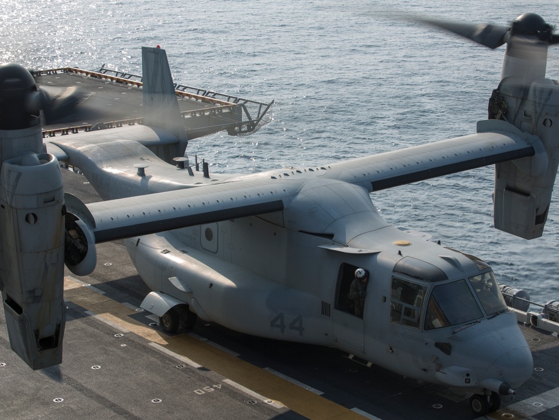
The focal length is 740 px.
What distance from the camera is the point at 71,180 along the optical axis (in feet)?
138

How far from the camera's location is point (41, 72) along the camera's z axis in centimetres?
6504

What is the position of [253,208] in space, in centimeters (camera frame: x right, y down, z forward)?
(-79, -6, 2194)

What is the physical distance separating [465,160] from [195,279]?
11.0 meters

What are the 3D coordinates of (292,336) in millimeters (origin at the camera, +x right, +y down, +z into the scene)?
(399, 3821, 22249)

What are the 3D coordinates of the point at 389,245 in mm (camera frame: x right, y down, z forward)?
(3109, 1013, 20790)

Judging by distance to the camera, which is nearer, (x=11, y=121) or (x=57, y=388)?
(x=11, y=121)

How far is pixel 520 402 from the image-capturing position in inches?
808

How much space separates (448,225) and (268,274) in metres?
29.7

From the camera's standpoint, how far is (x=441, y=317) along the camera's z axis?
19.3 meters

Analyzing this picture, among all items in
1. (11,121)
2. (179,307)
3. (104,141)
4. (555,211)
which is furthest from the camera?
(555,211)

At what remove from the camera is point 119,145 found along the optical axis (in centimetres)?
3025

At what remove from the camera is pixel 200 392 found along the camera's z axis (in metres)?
20.9

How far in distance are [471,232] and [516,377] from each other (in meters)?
31.6

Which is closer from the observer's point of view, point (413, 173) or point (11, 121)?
point (11, 121)

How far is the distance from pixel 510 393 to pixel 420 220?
33.3 metres

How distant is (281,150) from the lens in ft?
213

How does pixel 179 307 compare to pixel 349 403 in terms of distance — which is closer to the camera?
pixel 349 403

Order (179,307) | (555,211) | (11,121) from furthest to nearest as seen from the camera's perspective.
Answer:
(555,211)
(179,307)
(11,121)

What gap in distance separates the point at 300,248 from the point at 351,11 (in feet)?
24.5

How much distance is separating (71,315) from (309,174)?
975 cm

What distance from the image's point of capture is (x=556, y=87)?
27.6m

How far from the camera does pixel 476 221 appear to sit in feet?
169
